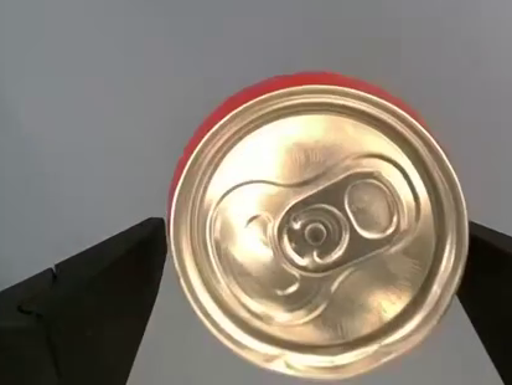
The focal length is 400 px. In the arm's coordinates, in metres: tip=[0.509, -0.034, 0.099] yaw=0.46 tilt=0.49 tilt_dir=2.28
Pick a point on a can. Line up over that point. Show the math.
Can: pixel (319, 235)
Going straight down, the gripper lands at: (303, 236)
Gap right in the image ≈ 0.004 m
Gap up in the image ≈ 0.001 m
Image right, in the arm's axes = (cos(yaw), sin(yaw)) = (cos(0.46), sin(0.46)) = (0.896, 0.444)
Image up, in the arm's axes = (-sin(yaw), cos(yaw)) = (-0.444, 0.896)
Move = gap right × image right + gap up × image up = 0.004 × (0.896, 0.444) + 0.001 × (-0.444, 0.896) = (0.003, 0.003) m
Goal = tip + move = (0.509, -0.034) + (0.003, 0.003) = (0.512, -0.031) m
Length of the move = √(0.003² + 0.003²) = 0.004 m
Already lined up (within 0.02 m)? 0.004 < 0.02, so yes
